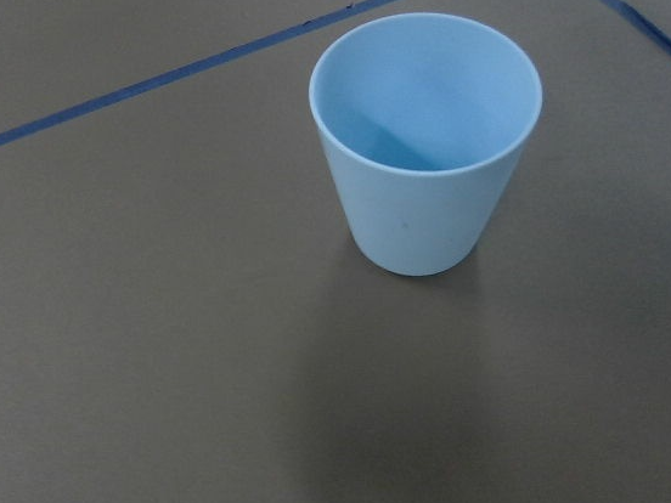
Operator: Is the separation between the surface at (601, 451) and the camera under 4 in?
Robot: No.
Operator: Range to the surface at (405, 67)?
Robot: About 9.4 in.
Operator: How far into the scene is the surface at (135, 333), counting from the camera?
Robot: About 11.0 in.
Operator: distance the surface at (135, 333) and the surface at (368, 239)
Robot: About 5.0 in.
